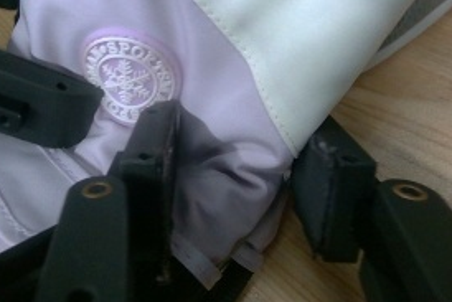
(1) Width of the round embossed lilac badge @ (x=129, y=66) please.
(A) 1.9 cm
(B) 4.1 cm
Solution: (A) 1.9 cm
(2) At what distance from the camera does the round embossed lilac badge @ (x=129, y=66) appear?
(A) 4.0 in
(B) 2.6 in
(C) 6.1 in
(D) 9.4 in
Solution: (A) 4.0 in
